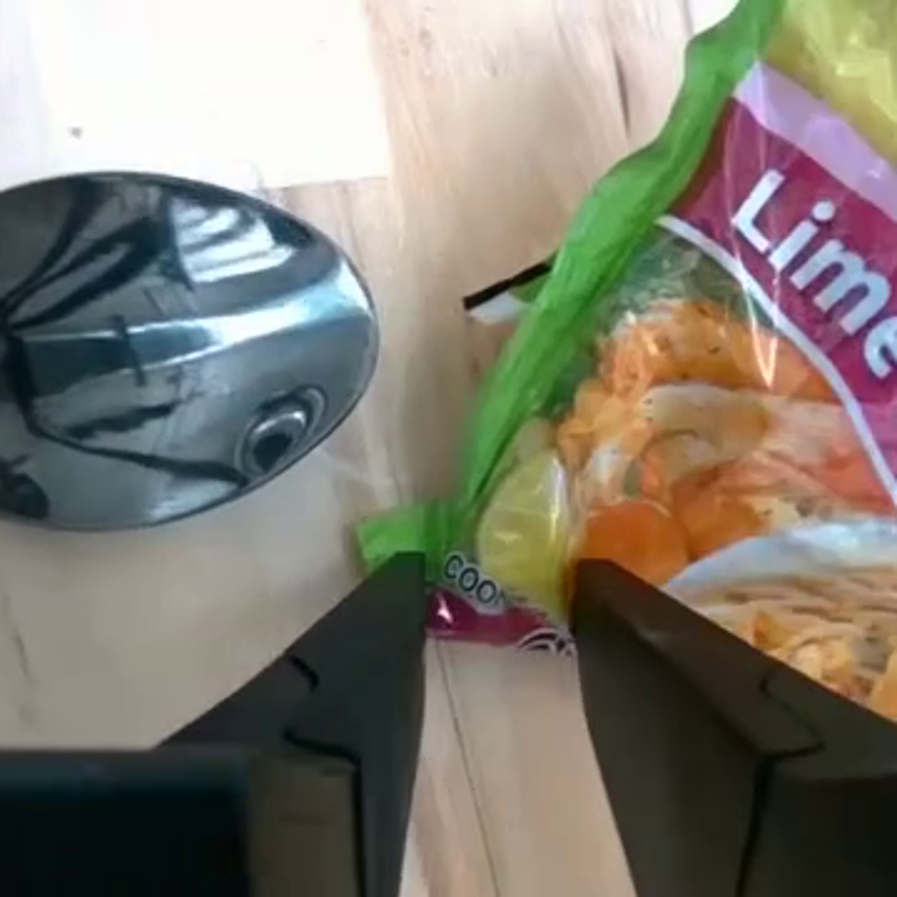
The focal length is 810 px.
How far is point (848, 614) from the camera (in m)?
0.10
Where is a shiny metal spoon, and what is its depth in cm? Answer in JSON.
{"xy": [105, 352], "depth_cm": 8.5}
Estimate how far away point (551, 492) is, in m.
0.10
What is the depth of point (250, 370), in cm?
8.9
